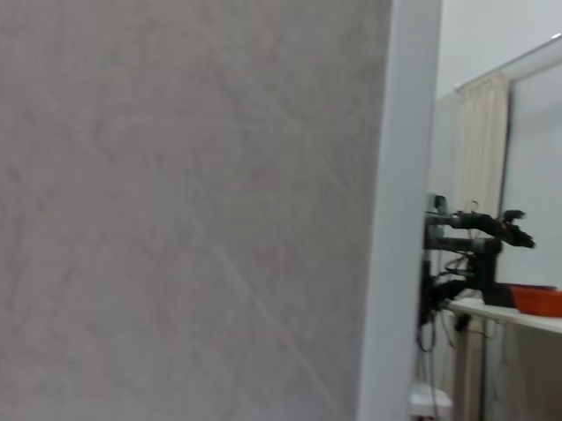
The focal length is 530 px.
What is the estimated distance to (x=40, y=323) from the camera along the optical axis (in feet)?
1.935

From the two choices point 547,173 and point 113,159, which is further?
point 547,173

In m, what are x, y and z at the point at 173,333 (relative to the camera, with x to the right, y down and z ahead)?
(-0.123, 0.141, 0.616)

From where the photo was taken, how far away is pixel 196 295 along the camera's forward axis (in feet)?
2.043

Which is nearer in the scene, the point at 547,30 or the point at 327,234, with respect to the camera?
the point at 327,234

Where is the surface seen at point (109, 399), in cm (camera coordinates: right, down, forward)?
(-18.8, 20.7, 59.3)

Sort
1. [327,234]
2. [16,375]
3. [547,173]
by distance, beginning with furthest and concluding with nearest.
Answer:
[547,173] → [327,234] → [16,375]

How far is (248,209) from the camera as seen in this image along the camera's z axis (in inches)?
25.14

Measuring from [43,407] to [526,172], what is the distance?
10.355ft

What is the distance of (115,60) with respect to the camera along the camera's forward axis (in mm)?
614

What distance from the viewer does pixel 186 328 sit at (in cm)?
61.9

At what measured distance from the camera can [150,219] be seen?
61.7 centimetres

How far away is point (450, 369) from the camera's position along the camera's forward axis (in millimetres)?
3244

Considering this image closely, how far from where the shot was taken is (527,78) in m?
3.322

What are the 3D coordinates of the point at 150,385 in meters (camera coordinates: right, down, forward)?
(-0.146, 0.197, 0.606)

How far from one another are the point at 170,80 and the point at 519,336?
9.723 ft

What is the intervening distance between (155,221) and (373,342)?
0.296 metres

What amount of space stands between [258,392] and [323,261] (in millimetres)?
172

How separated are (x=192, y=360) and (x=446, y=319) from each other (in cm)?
289.9

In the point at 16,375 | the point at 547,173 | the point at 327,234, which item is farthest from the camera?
the point at 547,173

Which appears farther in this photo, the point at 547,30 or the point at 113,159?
the point at 547,30

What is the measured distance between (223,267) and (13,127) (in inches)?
10.86

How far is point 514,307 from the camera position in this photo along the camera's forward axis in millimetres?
2371
